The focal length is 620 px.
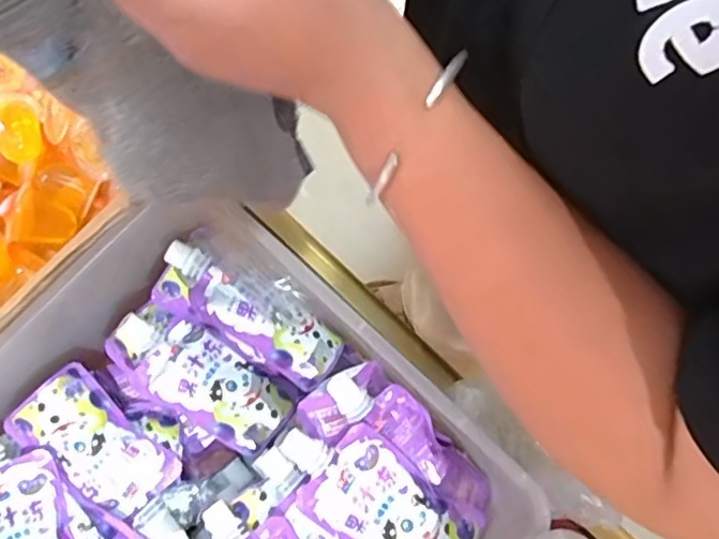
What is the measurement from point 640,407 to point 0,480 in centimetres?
37.0

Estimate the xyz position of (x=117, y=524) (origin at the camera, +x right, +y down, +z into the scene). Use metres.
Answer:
(-0.154, 0.161, 0.399)

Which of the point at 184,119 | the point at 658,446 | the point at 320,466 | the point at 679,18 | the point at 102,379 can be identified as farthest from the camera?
the point at 102,379

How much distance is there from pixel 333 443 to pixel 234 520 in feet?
0.262

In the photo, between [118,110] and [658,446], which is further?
[118,110]

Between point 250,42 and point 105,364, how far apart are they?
0.342 meters

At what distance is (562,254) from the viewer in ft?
0.709

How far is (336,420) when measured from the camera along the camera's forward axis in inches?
15.68

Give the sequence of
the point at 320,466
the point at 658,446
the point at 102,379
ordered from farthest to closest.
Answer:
the point at 102,379 > the point at 320,466 > the point at 658,446

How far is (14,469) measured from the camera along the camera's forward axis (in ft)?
1.281

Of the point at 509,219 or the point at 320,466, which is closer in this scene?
the point at 509,219

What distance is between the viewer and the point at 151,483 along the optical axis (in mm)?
412

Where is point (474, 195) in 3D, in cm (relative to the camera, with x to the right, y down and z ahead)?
(4.0, -2.6, 21.6)

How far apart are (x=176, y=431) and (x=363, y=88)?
306mm

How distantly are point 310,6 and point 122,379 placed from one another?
0.330 meters

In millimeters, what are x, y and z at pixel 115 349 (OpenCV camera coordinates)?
(-169, 55, 428)

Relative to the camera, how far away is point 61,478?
401mm

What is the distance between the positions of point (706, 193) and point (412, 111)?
92mm

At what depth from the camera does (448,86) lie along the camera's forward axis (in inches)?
8.47

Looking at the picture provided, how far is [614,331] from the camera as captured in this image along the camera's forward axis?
0.213 m

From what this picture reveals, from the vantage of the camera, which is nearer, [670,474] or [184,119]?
[670,474]

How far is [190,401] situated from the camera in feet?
1.365

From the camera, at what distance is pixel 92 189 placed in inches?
17.56
